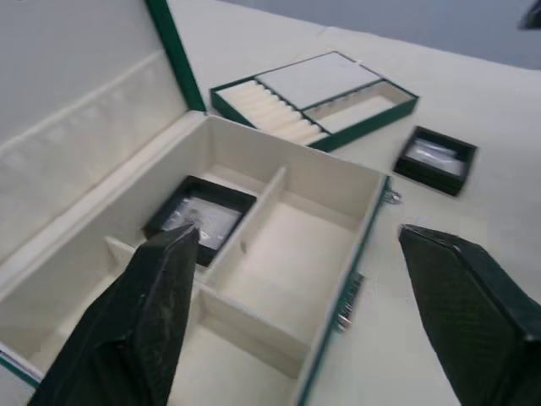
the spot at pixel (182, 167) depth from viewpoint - 27.9 centimeters
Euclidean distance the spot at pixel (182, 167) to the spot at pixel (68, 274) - 11.7 centimeters
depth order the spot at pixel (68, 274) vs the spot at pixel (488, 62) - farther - The spot at pixel (488, 62)
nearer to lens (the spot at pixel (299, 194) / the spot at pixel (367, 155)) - The spot at pixel (299, 194)
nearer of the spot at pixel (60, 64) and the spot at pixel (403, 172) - The spot at pixel (60, 64)
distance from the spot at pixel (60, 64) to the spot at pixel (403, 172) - 30.3 centimeters
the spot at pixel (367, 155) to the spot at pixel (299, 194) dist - 11.3 centimeters
